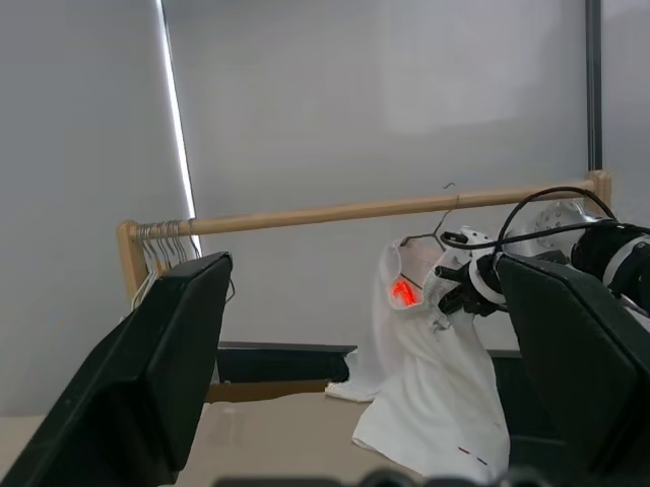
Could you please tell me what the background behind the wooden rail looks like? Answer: Behind the rail are plain, pale grey panels with a bright vertical gap between two of them.
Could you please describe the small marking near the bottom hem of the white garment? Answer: There is a short, thin line of dark and red marks near the hem.
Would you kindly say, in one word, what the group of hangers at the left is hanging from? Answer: Rail
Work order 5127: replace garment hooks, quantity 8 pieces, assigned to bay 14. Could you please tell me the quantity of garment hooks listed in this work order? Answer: The work order lists a quantity of 8 pieces.
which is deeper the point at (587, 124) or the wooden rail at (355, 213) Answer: the point at (587, 124)
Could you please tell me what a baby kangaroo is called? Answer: A joey
